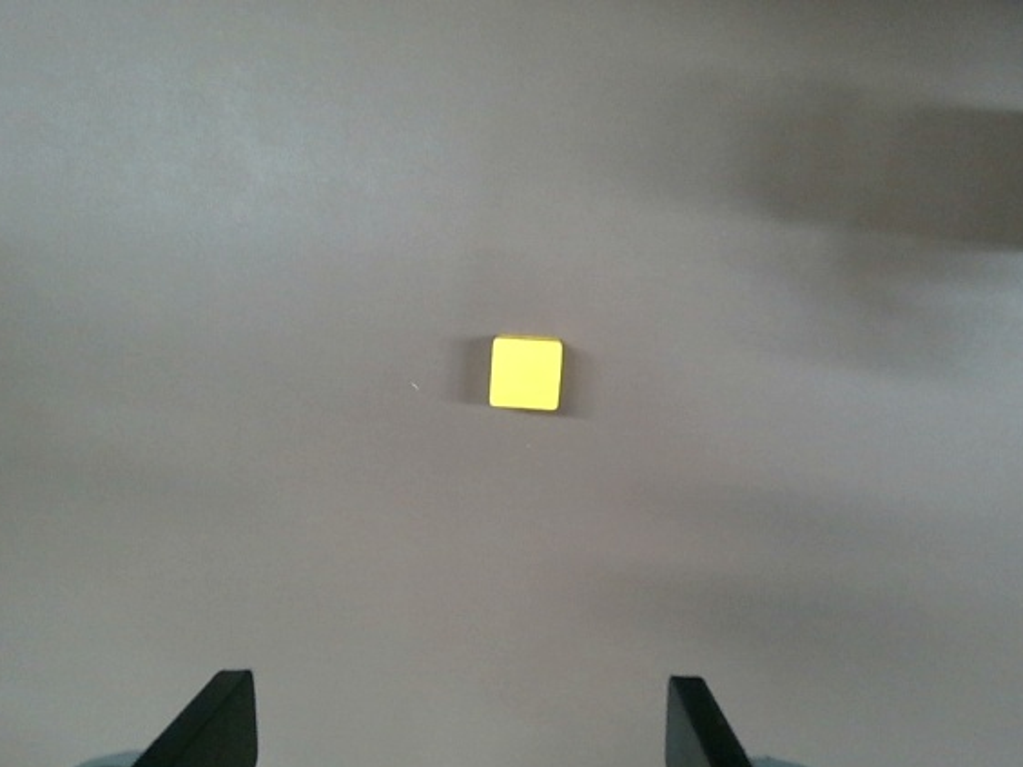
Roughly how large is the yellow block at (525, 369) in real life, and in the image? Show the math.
Physical size ≈ 5.2 cm
Edges: (523, 409), (528, 338)
Apparent size = √((528 − 523)² + (409 − 338)²) = 71 px
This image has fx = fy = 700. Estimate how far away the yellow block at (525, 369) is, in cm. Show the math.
Depth = focal length × physical size ÷ apparent size = 700 × 5.2 ÷ 71 = 51.3 cm
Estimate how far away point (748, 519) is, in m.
0.570
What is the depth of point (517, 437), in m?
0.562
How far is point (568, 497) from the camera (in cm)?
57.1
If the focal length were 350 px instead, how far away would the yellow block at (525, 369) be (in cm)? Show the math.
Depth = focal length × physical size ÷ apparent size = 350 × 5.2 ÷ 71 = 25.6 cm
